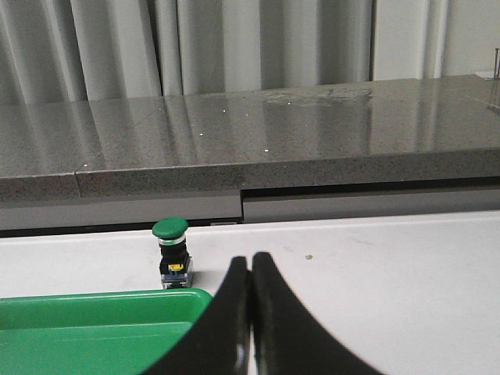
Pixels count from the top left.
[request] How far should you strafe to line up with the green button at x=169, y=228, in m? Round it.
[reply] 0.09 meters left.
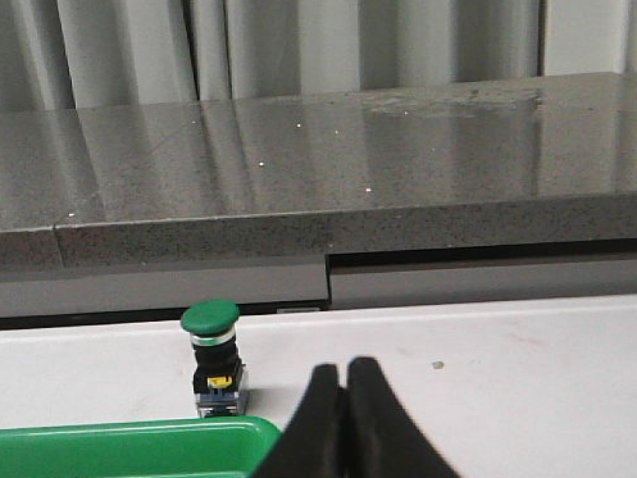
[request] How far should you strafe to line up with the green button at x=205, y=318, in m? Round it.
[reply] 0.09 meters left.
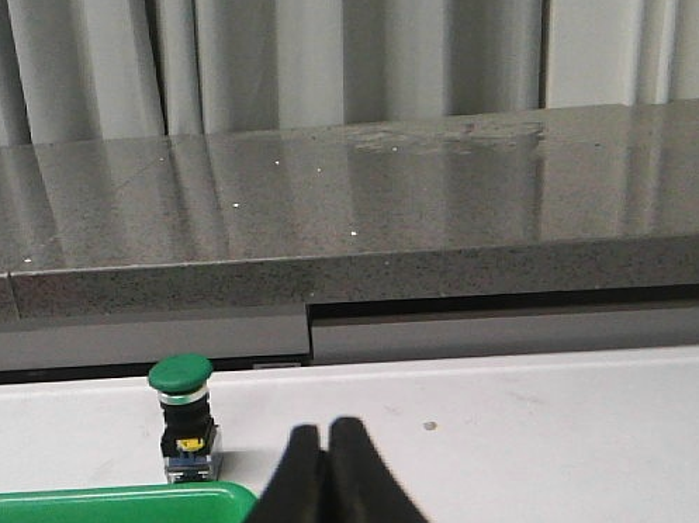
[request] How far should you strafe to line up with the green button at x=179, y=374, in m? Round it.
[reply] 0.09 meters left.
